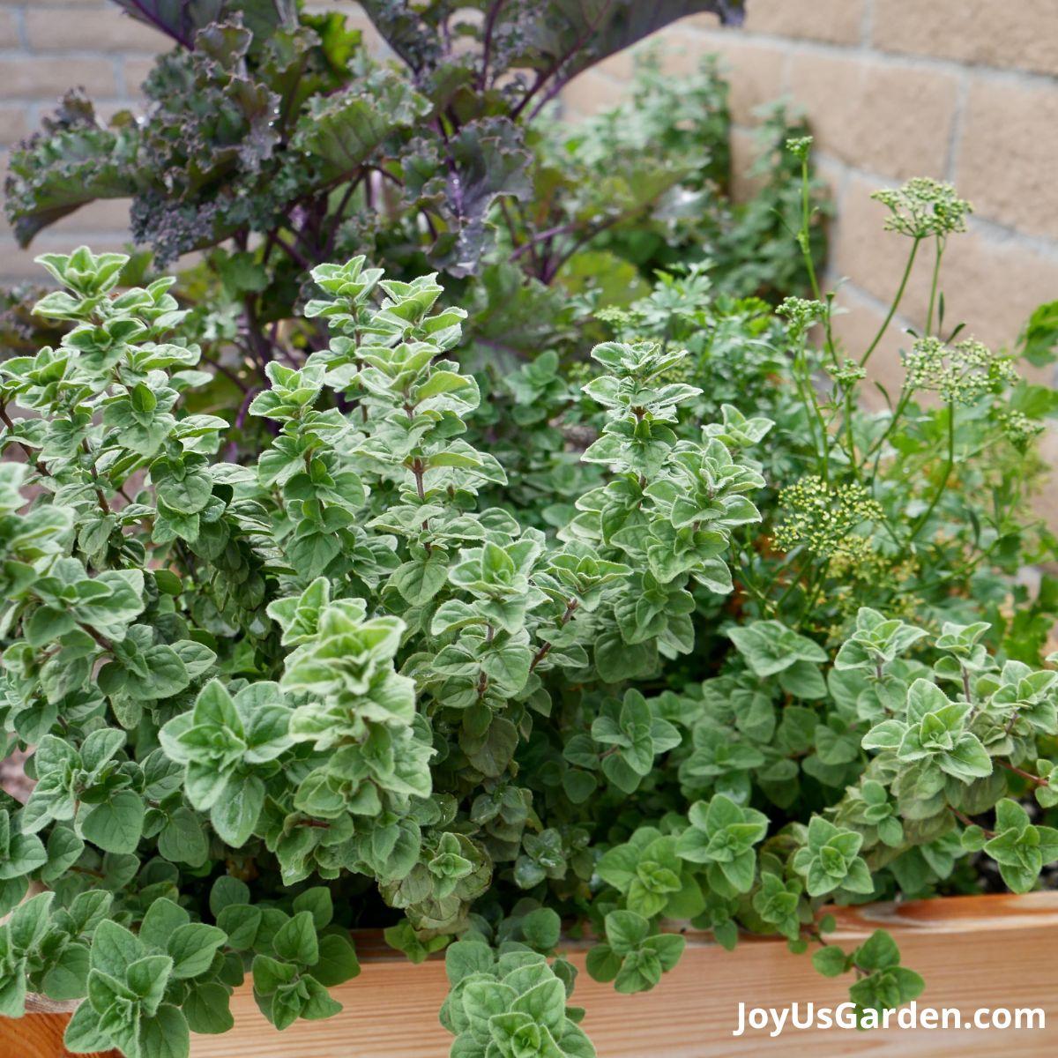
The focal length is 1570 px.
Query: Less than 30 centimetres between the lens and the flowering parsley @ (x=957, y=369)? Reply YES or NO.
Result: NO
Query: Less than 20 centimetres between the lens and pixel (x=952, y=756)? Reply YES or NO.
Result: NO
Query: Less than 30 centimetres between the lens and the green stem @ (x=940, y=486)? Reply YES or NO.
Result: NO
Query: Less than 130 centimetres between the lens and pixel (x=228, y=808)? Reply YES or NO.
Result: YES
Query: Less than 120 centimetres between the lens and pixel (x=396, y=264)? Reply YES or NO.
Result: YES
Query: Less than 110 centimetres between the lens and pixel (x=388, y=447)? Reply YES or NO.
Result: YES
